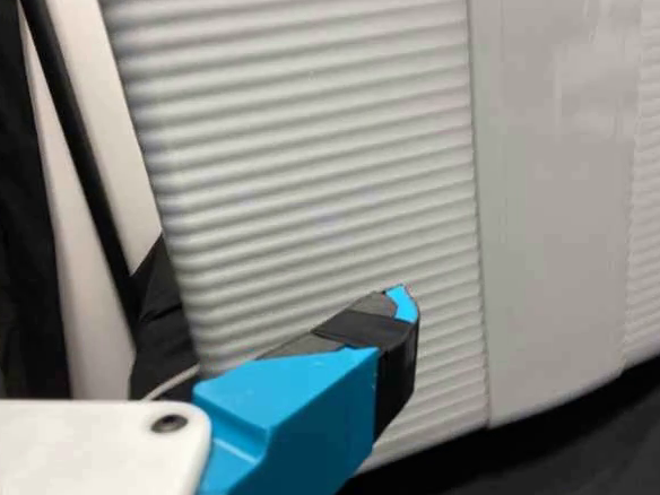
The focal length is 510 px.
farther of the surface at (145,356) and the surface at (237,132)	The surface at (145,356)
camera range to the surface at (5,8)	27.0 inches
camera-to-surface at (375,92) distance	7.2 inches
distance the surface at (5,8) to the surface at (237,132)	28.4 inches
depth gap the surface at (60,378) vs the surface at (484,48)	25.2 inches
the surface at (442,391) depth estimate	9.1 inches
